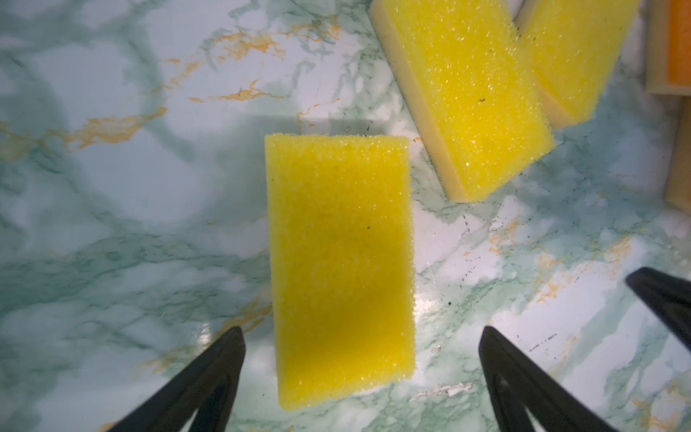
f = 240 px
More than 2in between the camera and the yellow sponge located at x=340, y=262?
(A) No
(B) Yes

(B)

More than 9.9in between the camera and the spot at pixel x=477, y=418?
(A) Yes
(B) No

(B)

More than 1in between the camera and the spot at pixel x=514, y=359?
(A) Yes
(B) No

(A)

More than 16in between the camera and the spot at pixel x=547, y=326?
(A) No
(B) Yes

(A)

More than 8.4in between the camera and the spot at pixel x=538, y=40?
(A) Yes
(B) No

(B)

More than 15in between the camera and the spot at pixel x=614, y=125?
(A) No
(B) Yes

(A)

